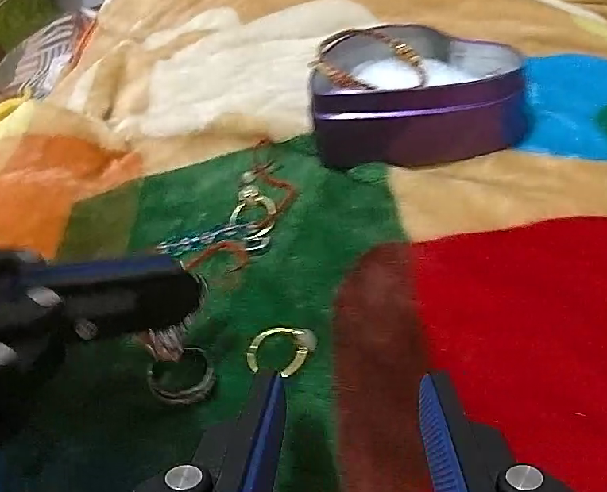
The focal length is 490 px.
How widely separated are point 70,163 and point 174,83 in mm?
96

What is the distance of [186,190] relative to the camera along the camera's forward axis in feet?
0.746

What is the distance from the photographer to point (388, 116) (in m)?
0.186

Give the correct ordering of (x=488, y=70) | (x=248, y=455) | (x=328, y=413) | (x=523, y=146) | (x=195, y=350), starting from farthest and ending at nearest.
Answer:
(x=488, y=70) > (x=523, y=146) > (x=195, y=350) > (x=328, y=413) > (x=248, y=455)

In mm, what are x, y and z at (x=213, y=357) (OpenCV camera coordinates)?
(-30, 36, 156)

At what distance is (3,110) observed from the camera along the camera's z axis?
612 mm

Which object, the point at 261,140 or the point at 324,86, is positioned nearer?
the point at 324,86

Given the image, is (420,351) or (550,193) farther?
(550,193)

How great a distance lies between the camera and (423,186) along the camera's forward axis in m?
0.185

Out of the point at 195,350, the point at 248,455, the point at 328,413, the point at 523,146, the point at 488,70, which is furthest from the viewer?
the point at 488,70

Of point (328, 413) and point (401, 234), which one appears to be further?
point (401, 234)

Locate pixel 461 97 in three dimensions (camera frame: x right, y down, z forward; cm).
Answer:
(6.1, -5.9, 18.0)

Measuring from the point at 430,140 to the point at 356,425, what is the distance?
0.116 meters

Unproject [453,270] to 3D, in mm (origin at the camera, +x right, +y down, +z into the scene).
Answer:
(49, 8, 156)

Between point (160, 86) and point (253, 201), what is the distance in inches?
6.48

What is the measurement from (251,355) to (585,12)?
42.5 centimetres

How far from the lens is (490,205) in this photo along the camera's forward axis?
169 millimetres

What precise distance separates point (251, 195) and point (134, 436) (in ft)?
0.372

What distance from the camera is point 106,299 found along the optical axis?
4.80 inches

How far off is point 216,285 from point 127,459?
0.072 m

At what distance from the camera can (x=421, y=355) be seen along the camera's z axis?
0.458 feet

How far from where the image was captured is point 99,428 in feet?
0.465

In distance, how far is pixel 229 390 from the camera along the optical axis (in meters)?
0.145
